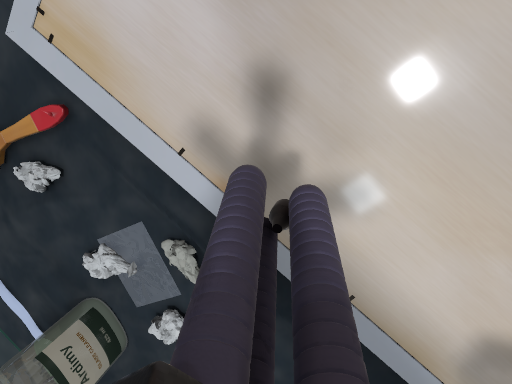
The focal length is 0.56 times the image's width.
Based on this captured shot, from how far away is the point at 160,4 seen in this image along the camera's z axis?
218mm

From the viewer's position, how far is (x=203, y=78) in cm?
22.7

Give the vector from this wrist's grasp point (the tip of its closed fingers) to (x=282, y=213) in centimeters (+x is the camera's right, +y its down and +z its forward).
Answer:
(0.4, 0.7, -1.0)

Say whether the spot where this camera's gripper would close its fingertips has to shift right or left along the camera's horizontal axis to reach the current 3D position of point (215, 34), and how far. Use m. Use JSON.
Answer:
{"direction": "left", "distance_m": 0.037}

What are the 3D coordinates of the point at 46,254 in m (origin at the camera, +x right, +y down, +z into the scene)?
(-0.268, 0.080, 0.374)

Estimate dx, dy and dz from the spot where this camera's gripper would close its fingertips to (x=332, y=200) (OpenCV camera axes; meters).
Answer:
(0.053, 0.004, 0.090)

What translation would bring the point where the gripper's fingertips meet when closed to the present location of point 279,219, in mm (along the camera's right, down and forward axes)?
(2, 9, -13)

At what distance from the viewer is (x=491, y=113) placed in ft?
0.608

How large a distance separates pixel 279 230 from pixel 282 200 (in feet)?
0.064

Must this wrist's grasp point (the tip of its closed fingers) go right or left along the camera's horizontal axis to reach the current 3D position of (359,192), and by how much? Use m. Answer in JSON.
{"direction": "right", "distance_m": 0.071}

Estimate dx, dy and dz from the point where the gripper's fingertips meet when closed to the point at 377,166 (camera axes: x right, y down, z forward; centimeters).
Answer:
(8.1, -2.1, 7.3)

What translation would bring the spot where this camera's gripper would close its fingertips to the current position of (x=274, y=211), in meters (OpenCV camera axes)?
(0.001, 0.006, -0.007)

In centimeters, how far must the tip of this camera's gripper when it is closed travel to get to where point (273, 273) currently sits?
3.9

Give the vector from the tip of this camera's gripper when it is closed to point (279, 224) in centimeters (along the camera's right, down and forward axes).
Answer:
(0.2, 1.1, -1.6)

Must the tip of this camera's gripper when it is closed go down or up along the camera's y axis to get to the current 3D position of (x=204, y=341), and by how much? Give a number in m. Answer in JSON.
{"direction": "down", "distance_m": 0.027}

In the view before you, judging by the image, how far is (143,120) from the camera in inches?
9.96

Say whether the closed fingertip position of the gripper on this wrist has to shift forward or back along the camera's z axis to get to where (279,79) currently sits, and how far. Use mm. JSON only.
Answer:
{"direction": "forward", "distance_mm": 72}

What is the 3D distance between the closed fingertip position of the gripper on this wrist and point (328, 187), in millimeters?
101
